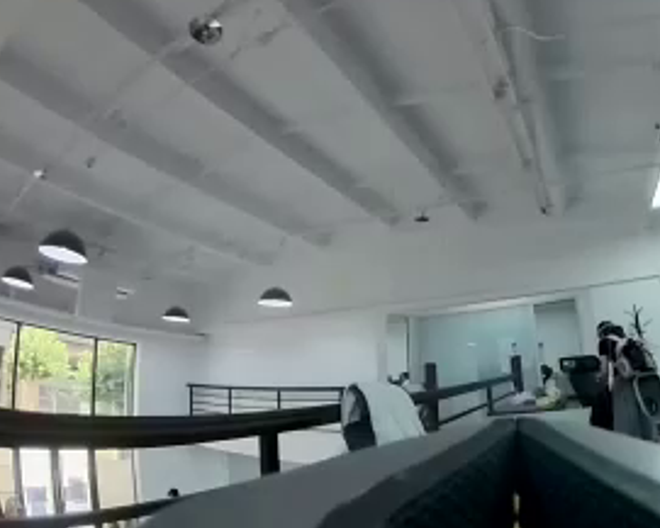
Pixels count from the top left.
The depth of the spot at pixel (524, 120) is 2.77 metres.
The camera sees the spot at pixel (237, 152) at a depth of 4.52 metres.
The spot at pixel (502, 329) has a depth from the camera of 4.77 metres.
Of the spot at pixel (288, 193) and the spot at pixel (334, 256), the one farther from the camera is the spot at pixel (334, 256).
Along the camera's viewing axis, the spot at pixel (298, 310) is 6.36 metres out.
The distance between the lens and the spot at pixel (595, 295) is 3.79 metres.
